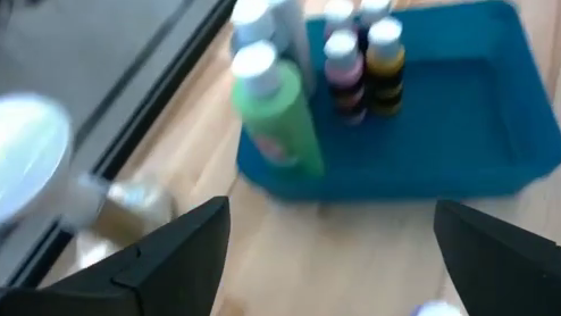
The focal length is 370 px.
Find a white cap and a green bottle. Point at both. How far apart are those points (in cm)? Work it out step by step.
White cap: pixel (254, 71), depth ≈ 22.2 cm
Green bottle: pixel (269, 100), depth ≈ 24.1 cm
Difference across the image ≈ 1.7 cm
Depth difference = 24.1 - 22.2 = 1.9 cm
Straight-line distance = √(difference across the image² + depth difference²) = √(1.7² + 1.9²) = 2.5 cm
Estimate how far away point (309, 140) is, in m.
0.29
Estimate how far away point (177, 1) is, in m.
2.03
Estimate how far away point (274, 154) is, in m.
0.28
